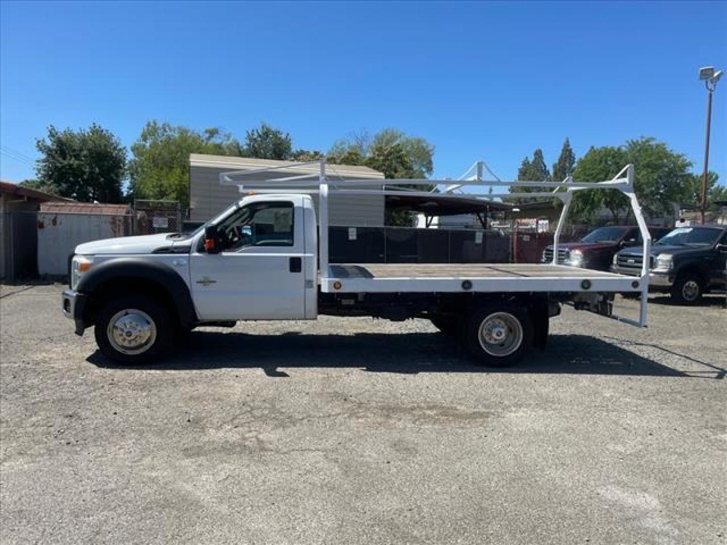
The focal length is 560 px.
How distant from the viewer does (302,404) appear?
5617mm

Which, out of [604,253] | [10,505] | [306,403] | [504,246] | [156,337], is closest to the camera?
[10,505]

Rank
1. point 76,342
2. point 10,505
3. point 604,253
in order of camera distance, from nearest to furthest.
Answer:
point 10,505 < point 76,342 < point 604,253

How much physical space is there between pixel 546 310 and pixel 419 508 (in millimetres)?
4360

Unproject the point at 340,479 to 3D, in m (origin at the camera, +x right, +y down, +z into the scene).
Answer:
(-0.17, 1.49, 4.05)

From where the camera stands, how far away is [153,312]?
6.91m

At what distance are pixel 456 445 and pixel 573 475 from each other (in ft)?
3.08

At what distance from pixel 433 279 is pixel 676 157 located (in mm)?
44797

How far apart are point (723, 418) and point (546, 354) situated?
8.96ft

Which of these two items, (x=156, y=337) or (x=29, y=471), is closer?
(x=29, y=471)

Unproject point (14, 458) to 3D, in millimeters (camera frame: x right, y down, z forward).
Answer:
(-2704, 1445, 4359)

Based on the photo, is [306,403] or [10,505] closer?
[10,505]

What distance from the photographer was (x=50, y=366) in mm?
6957

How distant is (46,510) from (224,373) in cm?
315

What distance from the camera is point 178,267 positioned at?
22.8ft

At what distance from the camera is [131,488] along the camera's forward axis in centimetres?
389

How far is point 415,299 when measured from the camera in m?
7.29

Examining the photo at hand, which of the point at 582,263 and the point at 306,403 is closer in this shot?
the point at 306,403

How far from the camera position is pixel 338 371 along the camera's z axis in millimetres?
6844

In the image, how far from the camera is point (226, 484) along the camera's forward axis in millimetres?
3965

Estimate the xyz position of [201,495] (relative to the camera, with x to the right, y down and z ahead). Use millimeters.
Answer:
(-1091, 1506, 3793)

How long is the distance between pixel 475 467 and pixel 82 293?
202 inches

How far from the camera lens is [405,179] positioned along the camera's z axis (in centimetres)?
723
